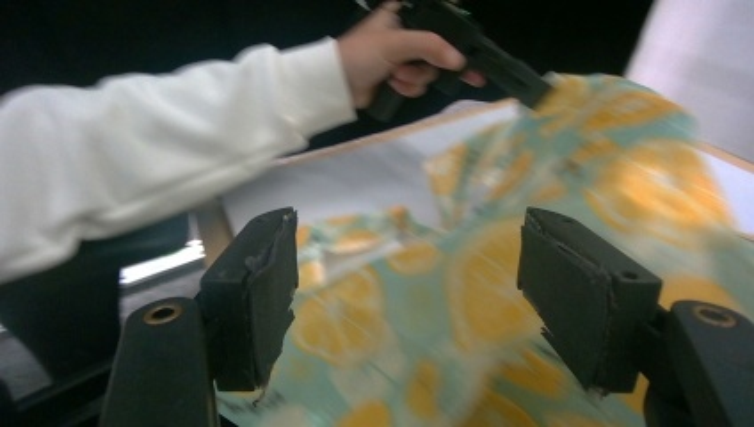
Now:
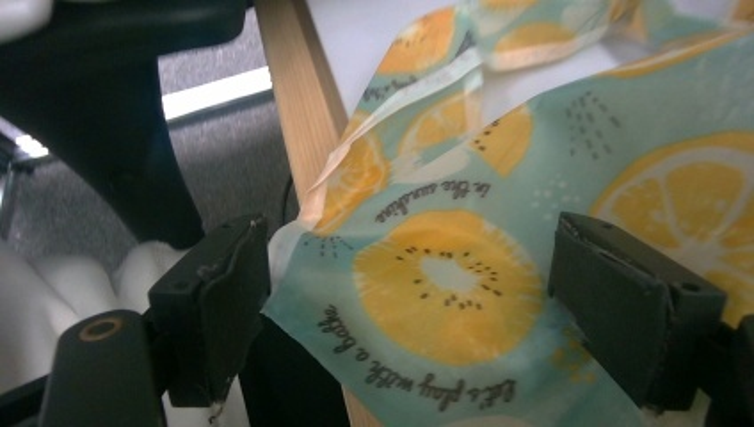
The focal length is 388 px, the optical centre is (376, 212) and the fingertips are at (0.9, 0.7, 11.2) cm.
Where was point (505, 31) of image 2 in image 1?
[340, 234]
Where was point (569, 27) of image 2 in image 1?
[374, 232]
